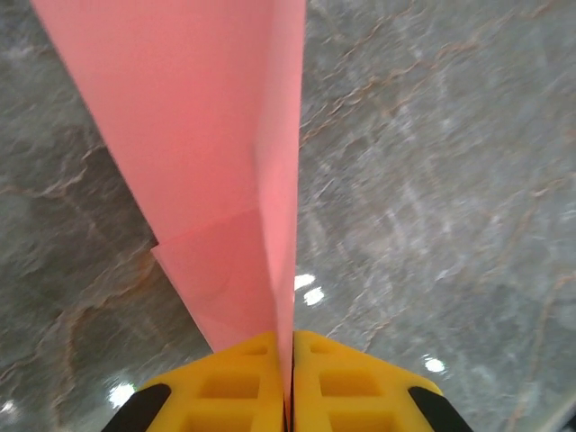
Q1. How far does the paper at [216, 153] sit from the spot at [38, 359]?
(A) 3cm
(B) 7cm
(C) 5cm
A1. B

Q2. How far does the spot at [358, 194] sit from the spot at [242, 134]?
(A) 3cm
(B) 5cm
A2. B

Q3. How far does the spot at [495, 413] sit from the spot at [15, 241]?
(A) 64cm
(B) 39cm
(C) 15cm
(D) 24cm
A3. D

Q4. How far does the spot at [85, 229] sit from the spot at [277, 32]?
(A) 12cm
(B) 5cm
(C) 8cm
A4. C

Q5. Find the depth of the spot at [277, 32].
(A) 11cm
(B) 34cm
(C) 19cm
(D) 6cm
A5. A

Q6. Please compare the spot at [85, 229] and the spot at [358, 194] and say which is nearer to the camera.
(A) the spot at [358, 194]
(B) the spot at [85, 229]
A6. B

